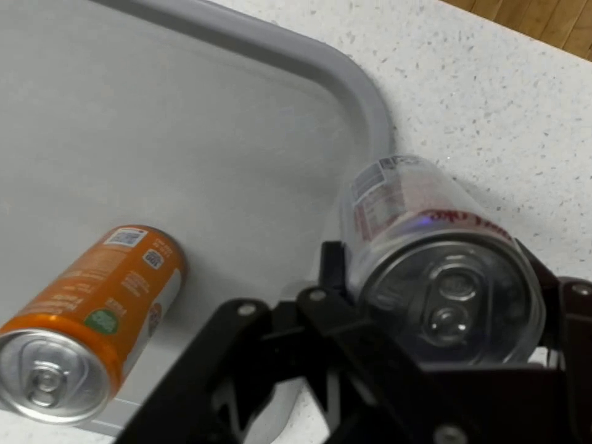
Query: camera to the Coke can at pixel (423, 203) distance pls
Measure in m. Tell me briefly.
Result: Maybe 0.141 m.
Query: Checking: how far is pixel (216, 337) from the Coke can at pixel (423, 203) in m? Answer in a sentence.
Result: I get 0.076 m.
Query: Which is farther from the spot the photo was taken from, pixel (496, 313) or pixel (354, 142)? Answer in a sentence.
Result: Pixel (354, 142) is further.
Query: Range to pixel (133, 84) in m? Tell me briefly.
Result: Somewhere near 0.256 m.
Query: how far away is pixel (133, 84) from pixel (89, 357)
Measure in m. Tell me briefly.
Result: 0.144 m or so.
